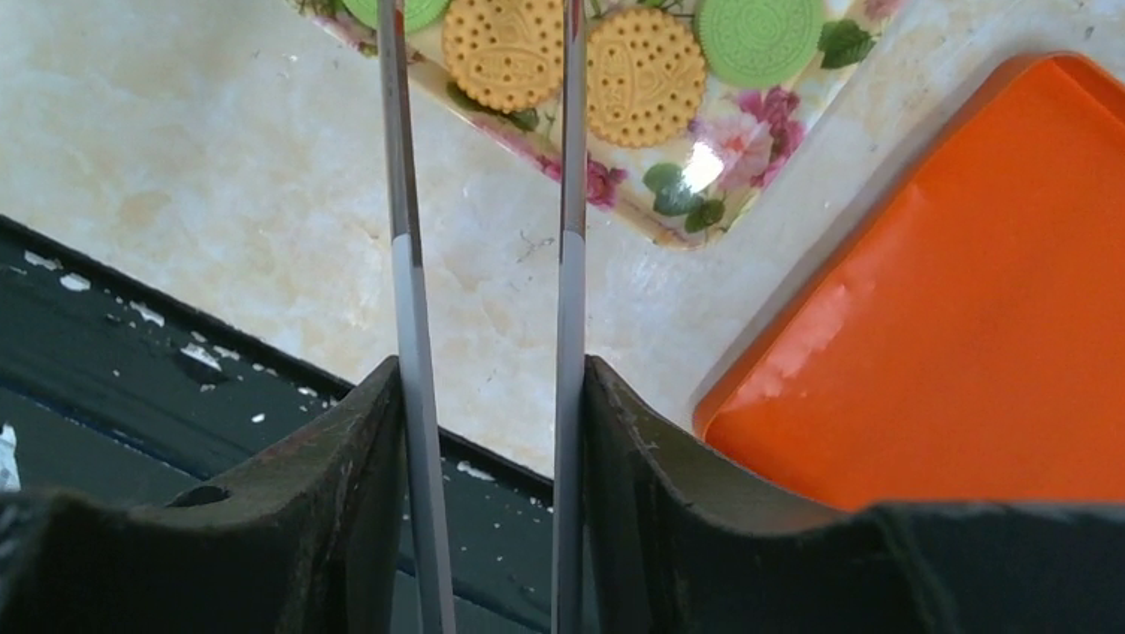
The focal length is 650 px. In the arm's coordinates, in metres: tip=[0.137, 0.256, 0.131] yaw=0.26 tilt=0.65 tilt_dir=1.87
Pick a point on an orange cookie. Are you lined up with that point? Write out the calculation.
Orange cookie: at (644, 59)
Where the gripper would land if lowered straight down: (513, 267)
Offset right in the picture ≈ 0.046 m
Offset up in the picture ≈ 0.080 m
Picture right, in the arm's axes = (cos(yaw), sin(yaw)) = (cos(0.26), sin(0.26)) = (0.966, 0.257)
Picture up, in the arm's axes = (-sin(yaw), cos(yaw)) = (-0.257, 0.966)
Move = offset right × picture right + offset up × picture up = 0.046 × (0.966, 0.257) + 0.080 × (-0.257, 0.966) = (0.024, 0.089) m
Target = tip + move = (0.137, 0.256) + (0.024, 0.089) = (0.161, 0.345) m
Length of the move = √(0.024² + 0.089²) = 0.092 m
Lined up (within 0.02 m)? 0.092 ≥ 0.02, so no
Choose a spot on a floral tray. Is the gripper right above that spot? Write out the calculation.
Floral tray: at (680, 186)
Where the gripper would land if lowered straight down: (513, 267)
Offset right in the picture ≈ 0.065 m
Offset up in the picture ≈ 0.034 m
Picture right, in the arm's axes = (cos(yaw), sin(yaw)) = (cos(0.26), sin(0.26)) = (0.966, 0.257)
Picture up, in the arm's axes = (-sin(yaw), cos(yaw)) = (-0.257, 0.966)
Move = offset right × picture right + offset up × picture up = 0.065 × (0.966, 0.257) + 0.034 × (-0.257, 0.966) = (0.054, 0.050) m
Target = tip + move = (0.137, 0.256) + (0.054, 0.050) = (0.191, 0.306) m
Length of the move = √(0.054² + 0.050²) = 0.074 m
Lined up (within 0.02 m)? 0.074 ≥ 0.02, so no
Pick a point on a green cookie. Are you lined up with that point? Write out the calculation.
Green cookie: at (759, 17)
Where the gripper would land if lowered straight down: (513, 267)
Offset right in the picture ≈ 0.086 m
Offset up in the picture ≈ 0.095 m
Picture right, in the arm's axes = (cos(yaw), sin(yaw)) = (cos(0.26), sin(0.26)) = (0.966, 0.257)
Picture up, in the arm's axes = (-sin(yaw), cos(yaw)) = (-0.257, 0.966)
Move = offset right × picture right + offset up × picture up = 0.086 × (0.966, 0.257) + 0.095 × (-0.257, 0.966) = (0.059, 0.114) m
Target = tip + move = (0.137, 0.256) + (0.059, 0.114) = (0.196, 0.370) m
Length of the move = √(0.059² + 0.114²) = 0.128 m
Lined up (within 0.02 m)? 0.128 ≥ 0.02, so no
